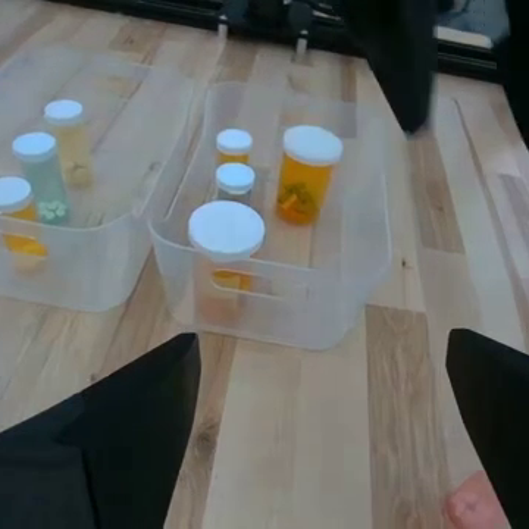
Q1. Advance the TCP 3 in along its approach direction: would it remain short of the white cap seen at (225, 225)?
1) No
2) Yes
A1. 2)

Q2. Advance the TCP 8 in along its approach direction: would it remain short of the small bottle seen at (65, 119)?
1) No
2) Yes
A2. 2)

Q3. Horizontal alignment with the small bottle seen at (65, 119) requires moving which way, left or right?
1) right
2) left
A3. 2)

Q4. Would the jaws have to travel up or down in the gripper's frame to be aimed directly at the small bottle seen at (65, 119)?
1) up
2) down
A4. 1)

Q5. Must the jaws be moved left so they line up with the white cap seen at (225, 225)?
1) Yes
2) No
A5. 1)

